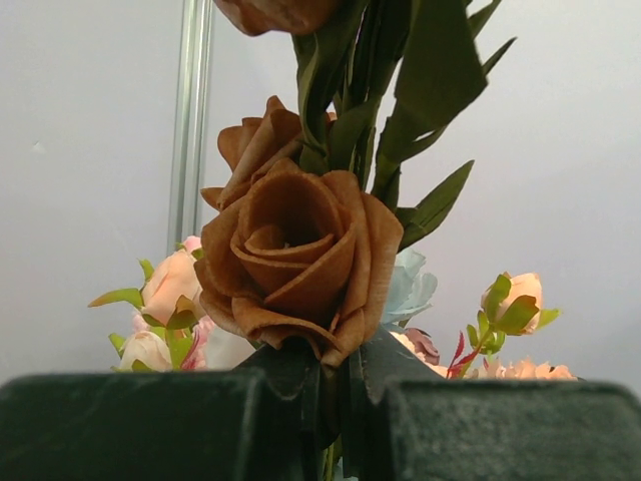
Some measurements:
<question>Camera-to-point <597, 168> range?
A: 98.5 centimeters B: 26.1 centimeters C: 191.3 centimeters D: 50.7 centimeters</question>
<answer>D: 50.7 centimeters</answer>
<question>Out of point <188, 96> and point <636, 308>, which one is the farther away?
A: point <188, 96> B: point <636, 308></question>
<answer>A: point <188, 96></answer>
<question>How far away from the viewer does point <628, 337> sit?
A: 29.7 centimeters B: 48.0 centimeters</question>
<answer>B: 48.0 centimeters</answer>
<question>Depth ordering question: point <3, 73> in front of point <483, 153> relative to the camera?
A: No B: Yes</question>
<answer>B: Yes</answer>
<question>Quick one: depth of point <160, 133>?
A: 54.4 centimeters B: 91.8 centimeters</question>
<answer>A: 54.4 centimeters</answer>
